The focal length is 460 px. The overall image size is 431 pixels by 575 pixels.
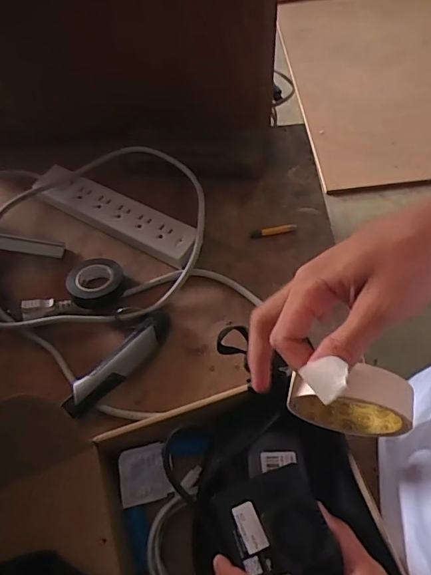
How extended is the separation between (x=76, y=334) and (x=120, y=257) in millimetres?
110

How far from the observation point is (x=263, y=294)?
1.748 ft

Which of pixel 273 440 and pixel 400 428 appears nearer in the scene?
pixel 400 428

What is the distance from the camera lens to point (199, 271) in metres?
0.546

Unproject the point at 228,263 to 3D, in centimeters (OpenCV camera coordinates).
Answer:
(1.6, -2.9, 55.8)

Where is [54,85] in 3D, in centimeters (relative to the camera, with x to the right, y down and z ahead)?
(-22.5, -28.1, 64.0)

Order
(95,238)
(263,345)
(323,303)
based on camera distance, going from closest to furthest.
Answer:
(323,303) → (263,345) → (95,238)

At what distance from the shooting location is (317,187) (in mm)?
614

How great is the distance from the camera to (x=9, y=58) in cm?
60.9

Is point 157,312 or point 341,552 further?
point 157,312

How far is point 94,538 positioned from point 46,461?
78 mm

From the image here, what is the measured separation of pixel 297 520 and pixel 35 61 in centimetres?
62.4

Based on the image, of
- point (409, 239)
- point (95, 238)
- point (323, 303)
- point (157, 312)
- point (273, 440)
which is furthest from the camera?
point (95, 238)

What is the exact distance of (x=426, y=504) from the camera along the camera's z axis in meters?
0.312

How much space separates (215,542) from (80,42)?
0.593 meters

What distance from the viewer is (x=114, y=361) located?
47.7 centimetres

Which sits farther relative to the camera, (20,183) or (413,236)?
(20,183)

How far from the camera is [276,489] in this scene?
334 mm

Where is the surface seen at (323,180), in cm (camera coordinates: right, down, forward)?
(40.9, -40.4, 174.2)

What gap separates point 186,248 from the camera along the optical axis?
21.44 inches

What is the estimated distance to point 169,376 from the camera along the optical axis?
0.486 metres

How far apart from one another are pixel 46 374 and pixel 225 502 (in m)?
0.267

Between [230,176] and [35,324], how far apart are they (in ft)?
1.036
